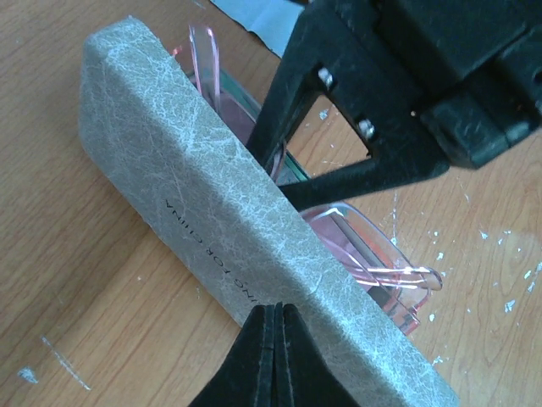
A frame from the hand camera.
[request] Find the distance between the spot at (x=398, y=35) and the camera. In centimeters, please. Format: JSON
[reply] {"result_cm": 8.5}
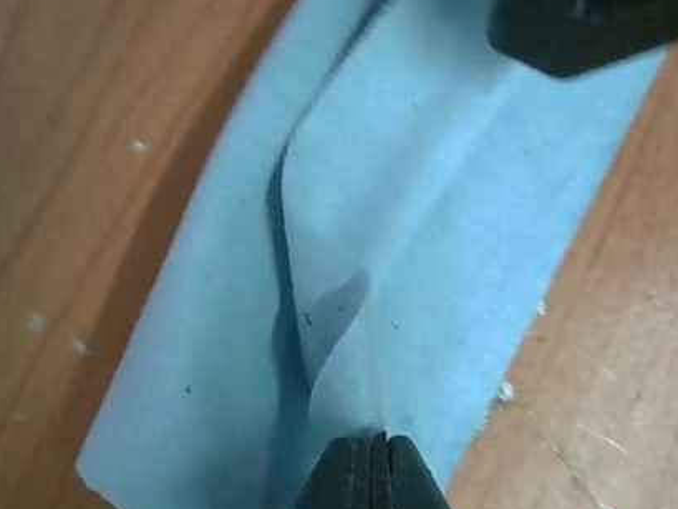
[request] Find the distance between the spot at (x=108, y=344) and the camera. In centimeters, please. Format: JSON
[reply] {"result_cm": 11.4}
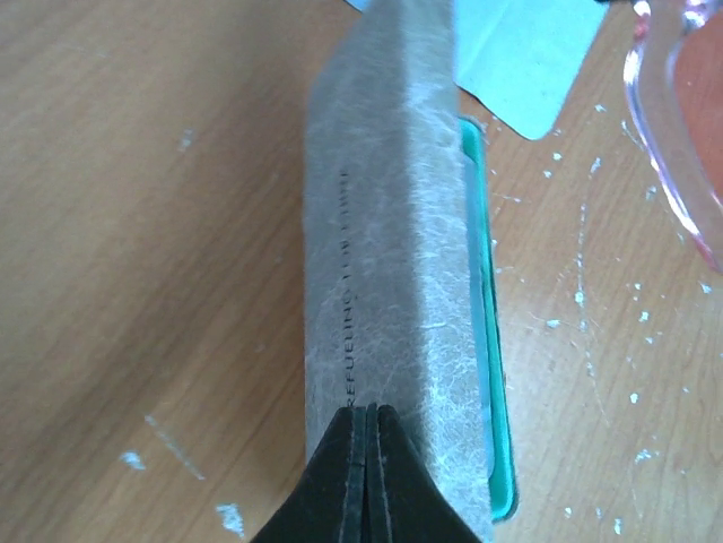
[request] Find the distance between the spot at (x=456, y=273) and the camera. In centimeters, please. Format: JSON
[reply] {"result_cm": 10.4}
